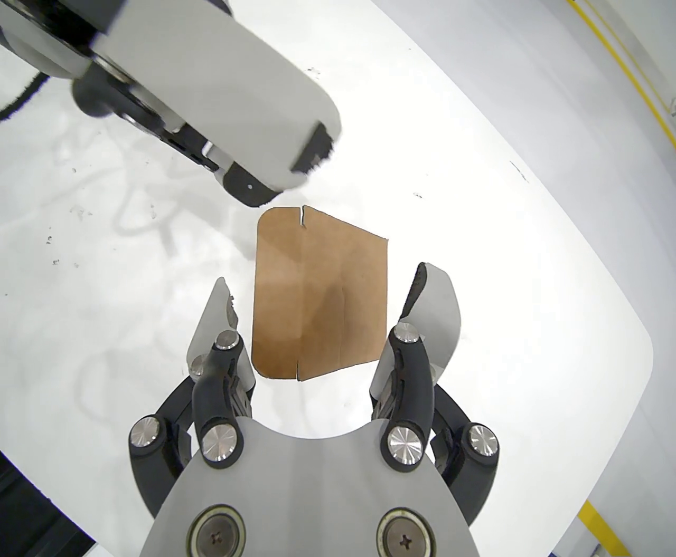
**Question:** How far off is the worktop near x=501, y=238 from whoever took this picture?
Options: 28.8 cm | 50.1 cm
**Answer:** 28.8 cm

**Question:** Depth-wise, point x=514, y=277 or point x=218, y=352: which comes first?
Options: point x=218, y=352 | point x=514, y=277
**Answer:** point x=218, y=352

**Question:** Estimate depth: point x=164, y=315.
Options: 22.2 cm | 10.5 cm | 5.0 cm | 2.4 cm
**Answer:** 22.2 cm

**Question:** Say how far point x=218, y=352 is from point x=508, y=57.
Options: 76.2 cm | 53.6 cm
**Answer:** 53.6 cm

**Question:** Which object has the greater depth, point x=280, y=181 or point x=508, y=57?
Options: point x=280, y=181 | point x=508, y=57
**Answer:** point x=508, y=57

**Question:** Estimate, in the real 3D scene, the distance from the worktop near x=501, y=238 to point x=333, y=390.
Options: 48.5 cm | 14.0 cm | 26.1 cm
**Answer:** 26.1 cm

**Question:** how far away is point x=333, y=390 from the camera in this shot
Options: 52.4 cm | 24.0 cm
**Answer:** 24.0 cm

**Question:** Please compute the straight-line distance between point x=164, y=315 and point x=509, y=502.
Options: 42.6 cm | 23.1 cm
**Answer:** 42.6 cm

